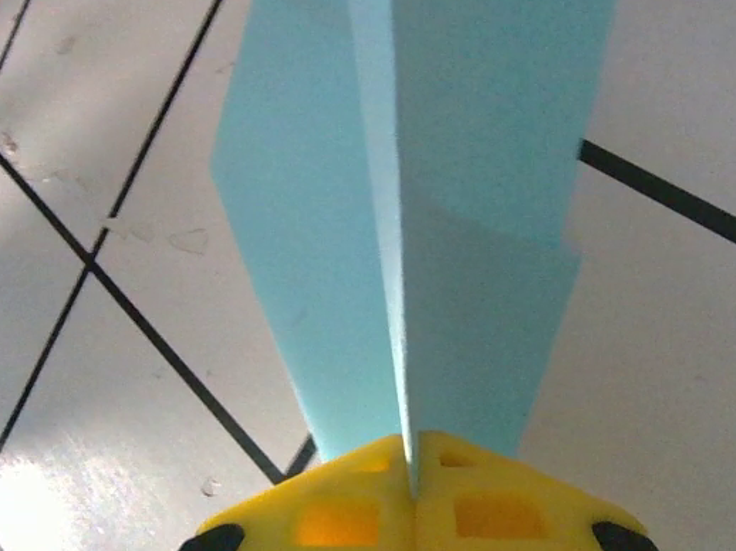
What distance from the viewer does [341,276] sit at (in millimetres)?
132

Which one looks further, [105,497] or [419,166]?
[105,497]

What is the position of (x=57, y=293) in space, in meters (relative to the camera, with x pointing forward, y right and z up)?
(0.191, -0.103, -0.006)

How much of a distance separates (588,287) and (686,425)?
0.03 metres

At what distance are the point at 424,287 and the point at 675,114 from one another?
57 millimetres

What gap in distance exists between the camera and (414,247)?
11.6 cm

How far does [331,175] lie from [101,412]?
4.12 inches

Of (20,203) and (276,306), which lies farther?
(20,203)

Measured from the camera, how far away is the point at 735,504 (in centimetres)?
8.9

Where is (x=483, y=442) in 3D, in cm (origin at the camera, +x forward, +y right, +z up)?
(10.9, 2.3, -3.3)

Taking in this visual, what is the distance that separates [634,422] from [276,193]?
0.10 meters

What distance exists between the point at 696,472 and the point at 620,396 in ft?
0.06

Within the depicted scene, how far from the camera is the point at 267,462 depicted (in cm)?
14.0

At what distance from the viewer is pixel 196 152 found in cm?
16.2

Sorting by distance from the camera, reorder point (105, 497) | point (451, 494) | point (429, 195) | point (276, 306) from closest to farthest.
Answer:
1. point (451, 494)
2. point (429, 195)
3. point (276, 306)
4. point (105, 497)

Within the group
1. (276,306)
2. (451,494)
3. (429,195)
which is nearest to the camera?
(451,494)

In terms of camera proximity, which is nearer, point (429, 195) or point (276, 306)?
point (429, 195)

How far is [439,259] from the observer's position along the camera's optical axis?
0.11 meters

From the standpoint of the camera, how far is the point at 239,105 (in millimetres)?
154

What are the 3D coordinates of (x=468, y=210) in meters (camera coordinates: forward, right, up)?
(0.113, 0.020, 0.013)

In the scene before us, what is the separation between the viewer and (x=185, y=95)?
0.545 ft

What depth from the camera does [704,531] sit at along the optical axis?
0.09 metres
